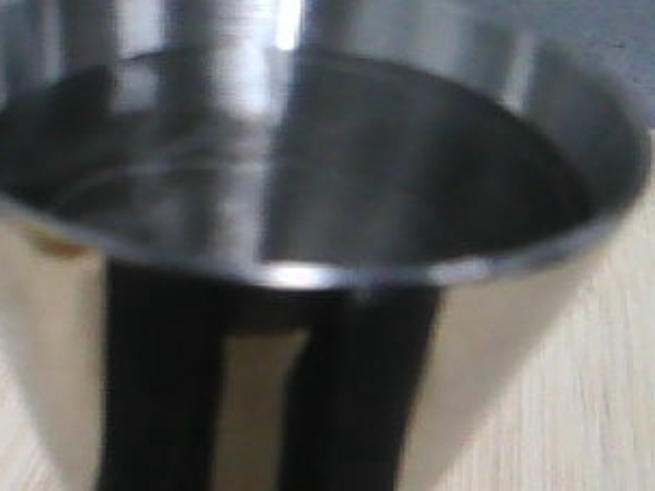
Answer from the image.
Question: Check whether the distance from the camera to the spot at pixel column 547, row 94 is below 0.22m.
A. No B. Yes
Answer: B

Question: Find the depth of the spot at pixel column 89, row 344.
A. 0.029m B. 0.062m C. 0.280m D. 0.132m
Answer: B

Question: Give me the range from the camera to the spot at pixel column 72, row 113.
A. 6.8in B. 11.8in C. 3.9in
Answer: C

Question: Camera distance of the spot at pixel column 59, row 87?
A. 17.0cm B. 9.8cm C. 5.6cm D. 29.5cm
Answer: B

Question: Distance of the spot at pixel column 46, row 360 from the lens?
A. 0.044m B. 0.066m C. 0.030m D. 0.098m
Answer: B

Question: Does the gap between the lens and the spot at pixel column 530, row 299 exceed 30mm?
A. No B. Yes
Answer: B

